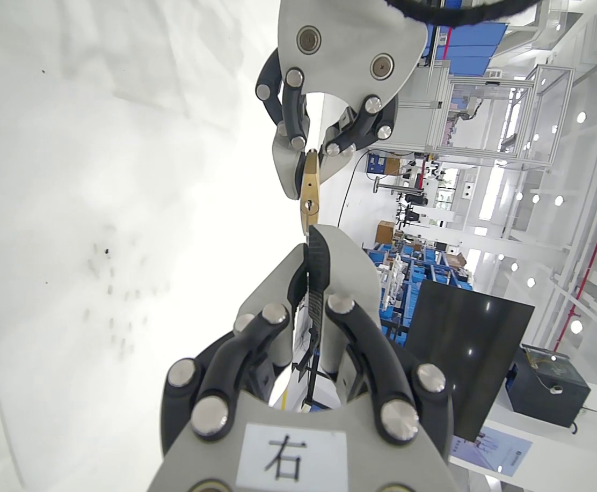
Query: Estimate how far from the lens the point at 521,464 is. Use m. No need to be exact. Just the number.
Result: 2.1
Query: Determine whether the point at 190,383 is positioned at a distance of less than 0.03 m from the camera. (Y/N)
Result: N
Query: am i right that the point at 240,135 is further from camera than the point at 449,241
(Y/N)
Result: N
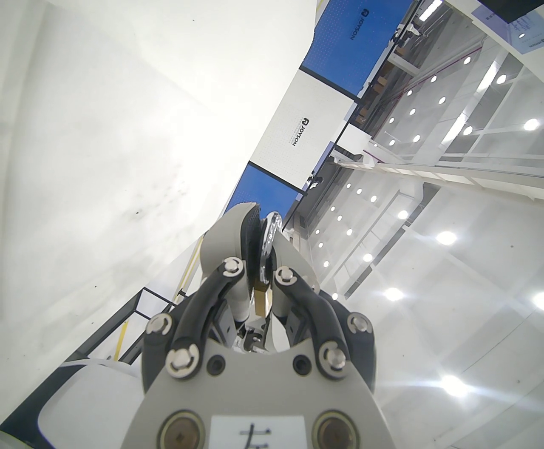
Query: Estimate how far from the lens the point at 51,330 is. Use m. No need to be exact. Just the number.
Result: 0.2
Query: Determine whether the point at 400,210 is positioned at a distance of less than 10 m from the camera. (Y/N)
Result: Y
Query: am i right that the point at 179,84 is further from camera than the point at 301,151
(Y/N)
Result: N
